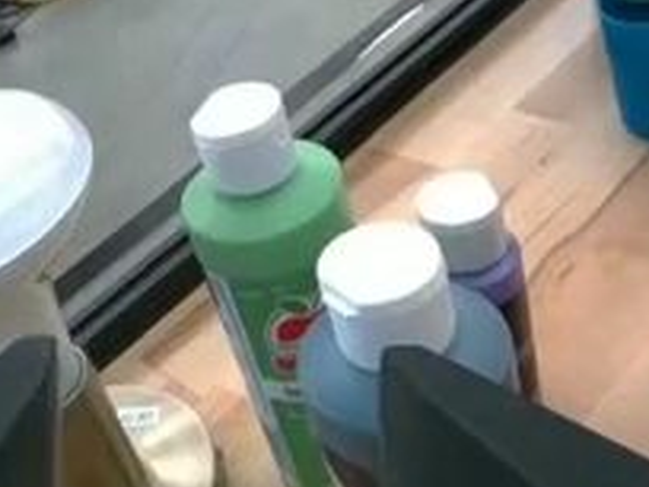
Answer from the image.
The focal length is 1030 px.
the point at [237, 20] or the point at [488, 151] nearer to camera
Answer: Pretty sure it's the point at [488, 151].
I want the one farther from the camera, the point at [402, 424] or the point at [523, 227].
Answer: Farther: the point at [523, 227]
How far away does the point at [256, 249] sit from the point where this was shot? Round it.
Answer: Around 29 centimetres.
